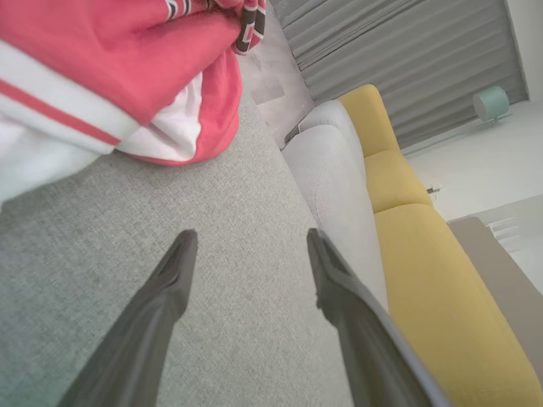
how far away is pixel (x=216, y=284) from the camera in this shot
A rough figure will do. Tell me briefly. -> Pixel (x=216, y=284) is at a depth of 165 mm.
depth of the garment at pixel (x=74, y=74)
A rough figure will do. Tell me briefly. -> The garment at pixel (x=74, y=74) sits 78 mm from the camera.
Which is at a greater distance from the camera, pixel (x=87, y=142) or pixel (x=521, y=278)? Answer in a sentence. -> Depth comparison of pixel (x=87, y=142) and pixel (x=521, y=278): the farther is pixel (x=521, y=278).
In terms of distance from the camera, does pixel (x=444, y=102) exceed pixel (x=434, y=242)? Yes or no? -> Yes.
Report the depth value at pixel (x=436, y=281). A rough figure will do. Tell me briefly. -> The camera is separated from pixel (x=436, y=281) by 1036 mm.
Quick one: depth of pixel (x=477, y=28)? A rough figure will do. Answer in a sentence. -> The distance from the camera to pixel (x=477, y=28) comes out to 2901 mm.
